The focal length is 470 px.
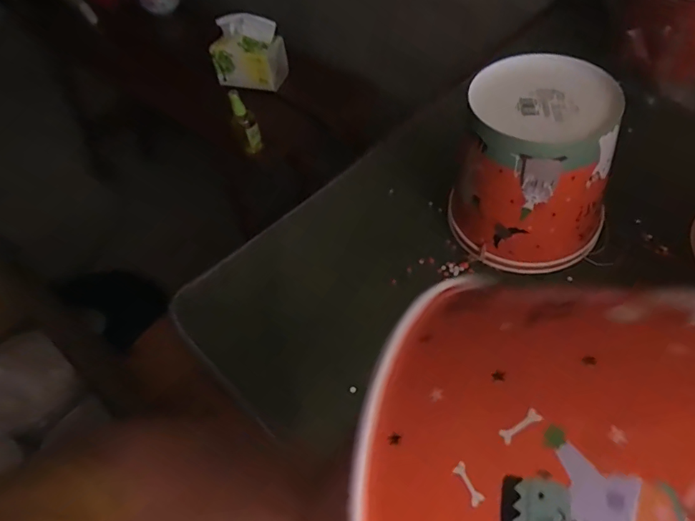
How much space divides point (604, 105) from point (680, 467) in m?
0.357

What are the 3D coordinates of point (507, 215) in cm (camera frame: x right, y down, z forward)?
(14.6, -4.1, 41.3)

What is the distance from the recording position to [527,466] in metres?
0.119

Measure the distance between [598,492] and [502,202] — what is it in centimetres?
32.7

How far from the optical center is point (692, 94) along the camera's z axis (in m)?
0.556

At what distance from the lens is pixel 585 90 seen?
38.9 cm

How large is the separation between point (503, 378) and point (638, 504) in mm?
47

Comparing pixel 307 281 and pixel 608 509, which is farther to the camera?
pixel 307 281

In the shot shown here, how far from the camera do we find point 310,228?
0.538 m

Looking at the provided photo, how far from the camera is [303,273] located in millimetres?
531

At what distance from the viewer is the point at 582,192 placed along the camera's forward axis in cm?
38.6

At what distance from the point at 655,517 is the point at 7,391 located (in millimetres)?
855

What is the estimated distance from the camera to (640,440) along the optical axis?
4.18 inches

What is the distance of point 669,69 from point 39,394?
0.985m

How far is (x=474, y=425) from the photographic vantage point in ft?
0.435

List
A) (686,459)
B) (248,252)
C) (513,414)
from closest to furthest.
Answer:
(686,459)
(513,414)
(248,252)

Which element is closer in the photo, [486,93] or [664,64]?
[486,93]

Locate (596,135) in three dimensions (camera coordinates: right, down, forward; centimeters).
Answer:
(19.8, -10.0, 35.2)

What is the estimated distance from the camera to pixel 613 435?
0.110 m

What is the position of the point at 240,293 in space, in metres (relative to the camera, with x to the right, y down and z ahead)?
(-0.106, 0.035, 0.505)

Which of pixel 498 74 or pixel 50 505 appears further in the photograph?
pixel 498 74

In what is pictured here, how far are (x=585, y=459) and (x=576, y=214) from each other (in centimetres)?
34.0

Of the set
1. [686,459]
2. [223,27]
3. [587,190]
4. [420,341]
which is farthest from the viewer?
[223,27]
